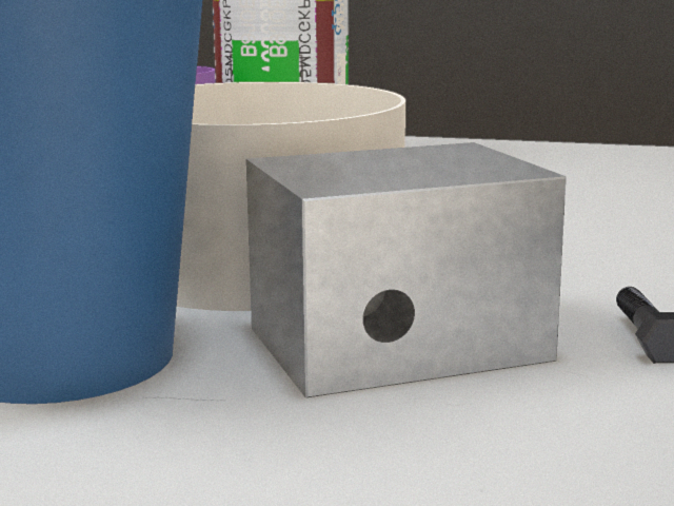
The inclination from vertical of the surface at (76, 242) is 7 degrees.
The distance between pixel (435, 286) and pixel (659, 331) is 64 mm.
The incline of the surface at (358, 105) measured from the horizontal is 90 degrees.
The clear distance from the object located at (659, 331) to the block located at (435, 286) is 22 mm.
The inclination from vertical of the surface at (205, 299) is 1 degree.
